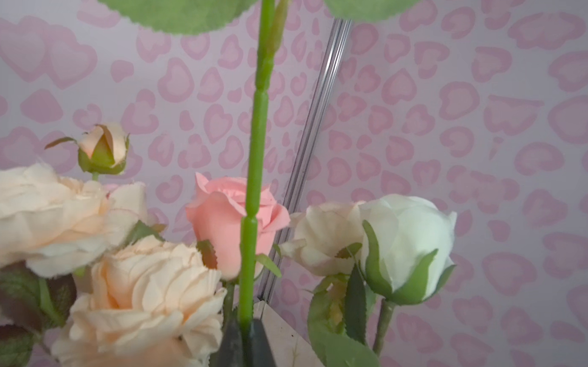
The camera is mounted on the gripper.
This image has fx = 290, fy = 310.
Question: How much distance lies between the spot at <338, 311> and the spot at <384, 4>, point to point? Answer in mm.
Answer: A string stretched from the spot at <338, 311> to the spot at <384, 4> would measure 190 mm.

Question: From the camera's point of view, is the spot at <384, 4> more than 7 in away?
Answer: no

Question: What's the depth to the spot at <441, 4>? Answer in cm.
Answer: The spot at <441, 4> sits 64.9 cm from the camera.

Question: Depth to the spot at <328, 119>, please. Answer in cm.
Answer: Seen from the camera, the spot at <328, 119> lies at a depth of 79.4 cm.

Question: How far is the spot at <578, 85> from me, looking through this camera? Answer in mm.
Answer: The distance from the camera to the spot at <578, 85> is 549 mm.

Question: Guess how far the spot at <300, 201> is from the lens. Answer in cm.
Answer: The distance between the lens and the spot at <300, 201> is 84.5 cm.

